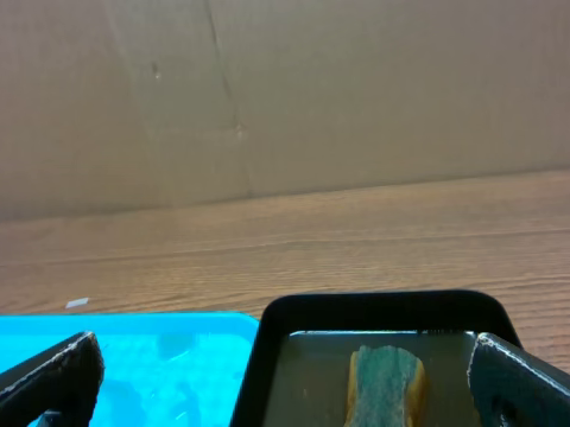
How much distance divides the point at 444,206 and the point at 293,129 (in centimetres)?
24.5

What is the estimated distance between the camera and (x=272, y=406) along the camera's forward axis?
11.31 inches

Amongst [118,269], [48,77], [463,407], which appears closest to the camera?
[463,407]

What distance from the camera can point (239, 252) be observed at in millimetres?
505

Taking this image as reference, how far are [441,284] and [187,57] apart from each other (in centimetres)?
45.6

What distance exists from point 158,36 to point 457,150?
467mm

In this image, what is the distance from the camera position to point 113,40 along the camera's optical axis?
1.831 ft

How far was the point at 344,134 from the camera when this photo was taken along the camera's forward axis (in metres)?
0.583

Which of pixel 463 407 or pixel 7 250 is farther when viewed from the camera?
pixel 7 250

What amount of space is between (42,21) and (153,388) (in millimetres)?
549

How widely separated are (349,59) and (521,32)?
0.218m

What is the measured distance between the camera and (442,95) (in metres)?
0.537

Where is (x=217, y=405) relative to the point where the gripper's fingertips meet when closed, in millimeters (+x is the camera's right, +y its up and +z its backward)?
(-51, -113, -201)

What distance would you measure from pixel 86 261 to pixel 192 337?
274mm

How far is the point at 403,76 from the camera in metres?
0.532

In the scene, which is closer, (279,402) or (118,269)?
(279,402)

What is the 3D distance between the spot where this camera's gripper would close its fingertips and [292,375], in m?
0.234

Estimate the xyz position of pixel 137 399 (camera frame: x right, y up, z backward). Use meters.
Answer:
(-0.121, -0.152, -0.314)

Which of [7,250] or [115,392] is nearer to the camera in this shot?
[115,392]

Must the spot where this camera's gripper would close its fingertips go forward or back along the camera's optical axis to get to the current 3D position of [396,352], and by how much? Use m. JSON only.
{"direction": "forward", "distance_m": 0.178}

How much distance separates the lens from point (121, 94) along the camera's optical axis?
59.9 centimetres

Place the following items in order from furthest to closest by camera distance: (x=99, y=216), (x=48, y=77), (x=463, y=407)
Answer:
(x=99, y=216)
(x=48, y=77)
(x=463, y=407)

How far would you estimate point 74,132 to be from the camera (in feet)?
2.115

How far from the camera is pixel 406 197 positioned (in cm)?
56.6

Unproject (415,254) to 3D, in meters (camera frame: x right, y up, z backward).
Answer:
(0.148, -0.046, -0.437)

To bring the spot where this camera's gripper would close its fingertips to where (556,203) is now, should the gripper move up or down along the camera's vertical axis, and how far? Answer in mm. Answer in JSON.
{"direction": "up", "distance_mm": 47}

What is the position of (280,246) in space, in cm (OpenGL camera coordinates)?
(-0.5, -4.2, -50.3)
